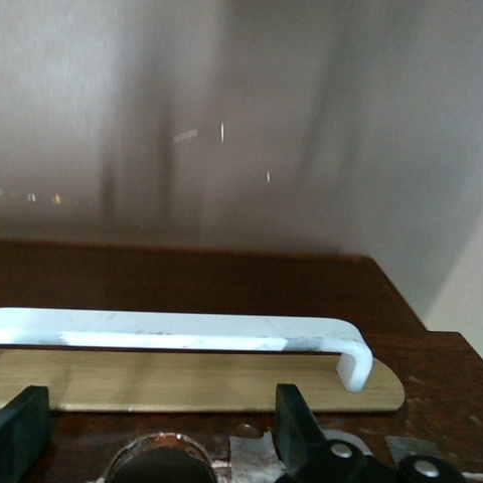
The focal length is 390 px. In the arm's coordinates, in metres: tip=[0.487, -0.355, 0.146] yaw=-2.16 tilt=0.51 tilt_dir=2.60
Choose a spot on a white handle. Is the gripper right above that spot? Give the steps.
White handle: pixel (160, 330)
Going straight down, the gripper lands at: (161, 391)
Offset right in the image ≈ 0.001 m
Offset up in the image ≈ 0.032 m
Image right, in the arm's axes = (cos(yaw), sin(yaw)) = (cos(-2.16), sin(-2.16)) = (-0.556, -0.831)
Image up, in the arm's axes = (-sin(yaw), cos(yaw)) = (0.831, -0.556)
Move = offset right * image right + offset up * image up = 0.001 * (-0.556, -0.831) + 0.032 * (0.831, -0.556) = (0.026, -0.019) m
Goal = tip + move = (0.487, -0.355) + (0.026, -0.019) = (0.513, -0.374) m
Distance to move = sqrt(0.026^2 + (-0.019)^2) = 0.032 m
Lined up (within 0.02 m)? 0.032 >= 0.02, so no
